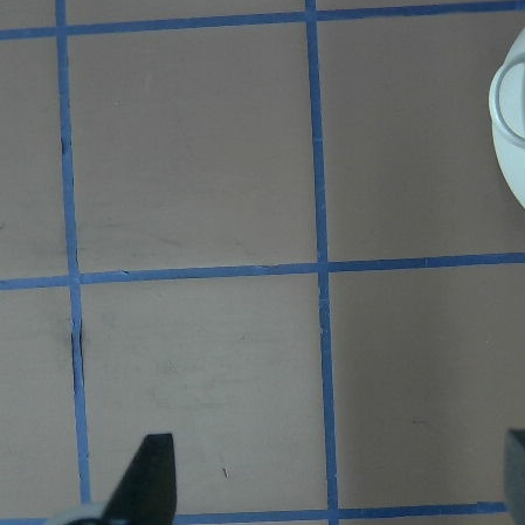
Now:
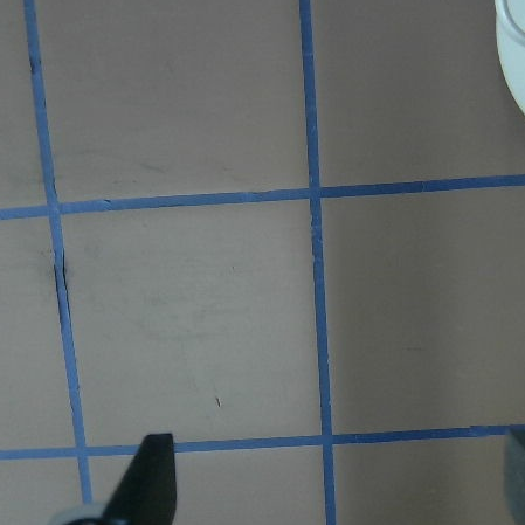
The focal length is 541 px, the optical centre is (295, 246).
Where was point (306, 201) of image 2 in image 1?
[315, 275]
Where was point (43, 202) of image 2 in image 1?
[65, 273]
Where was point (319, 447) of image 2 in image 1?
[325, 521]
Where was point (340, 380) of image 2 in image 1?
[346, 452]
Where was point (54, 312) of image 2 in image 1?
[68, 379]
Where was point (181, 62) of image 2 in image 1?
[201, 146]
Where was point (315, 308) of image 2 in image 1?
[322, 379]
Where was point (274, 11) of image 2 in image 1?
[287, 101]
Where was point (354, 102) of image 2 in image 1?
[361, 184]
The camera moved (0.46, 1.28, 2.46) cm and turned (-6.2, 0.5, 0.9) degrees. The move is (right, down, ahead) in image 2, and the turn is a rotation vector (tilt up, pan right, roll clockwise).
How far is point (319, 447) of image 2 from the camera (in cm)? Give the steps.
Same point in image 1: (325, 521)
Lens distortion: small
Without the rotation = (325, 521) rotated by (6.2, -0.5, -0.9) degrees = (323, 450)
Parallax in x = 323 - 319 = 4 px, too small to triangulate
Estimated depth: about 52.4 cm
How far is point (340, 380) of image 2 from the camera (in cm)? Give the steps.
Same point in image 1: (346, 452)
Lens distortion: small
Without the rotation = (346, 452) rotated by (6.2, -0.5, -0.9) degrees = (342, 387)
Parallax in y = 387 - 380 = 7 px, too small to triangulate
Estimated depth: about 51.5 cm
